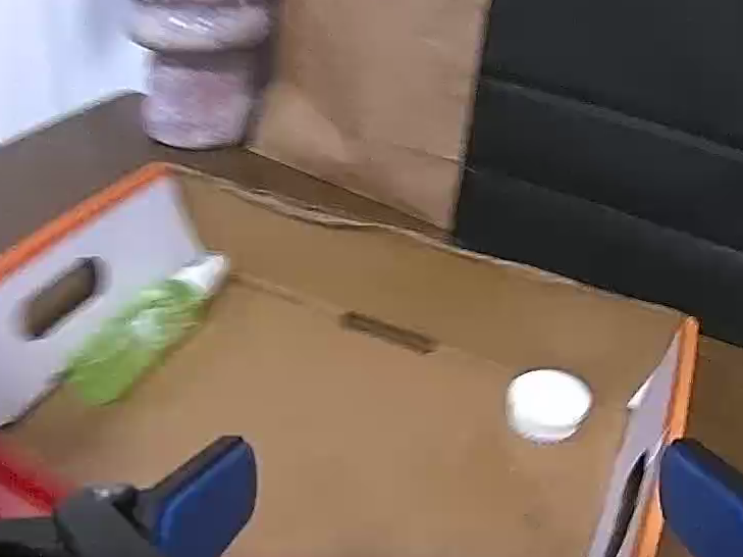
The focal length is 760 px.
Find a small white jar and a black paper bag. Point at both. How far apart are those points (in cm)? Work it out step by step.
Small white jar: pixel (548, 404), depth ≈ 38.7 cm
Black paper bag: pixel (694, 45), depth ≈ 42.0 cm
Offset across the image ≈ 22.2 cm
Depth offset = 42.0 - 38.7 = 3.3 cm
Total distance = √(offset across the image² + depth offset²) = √(22.2² + 3.3²) = 22.4 cm
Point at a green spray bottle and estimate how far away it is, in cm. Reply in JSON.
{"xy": [144, 325], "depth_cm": 38.0}
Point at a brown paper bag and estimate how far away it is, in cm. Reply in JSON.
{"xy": [388, 24], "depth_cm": 54.3}
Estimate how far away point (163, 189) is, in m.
0.446
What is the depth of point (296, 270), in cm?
45.3
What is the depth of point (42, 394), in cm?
35.6
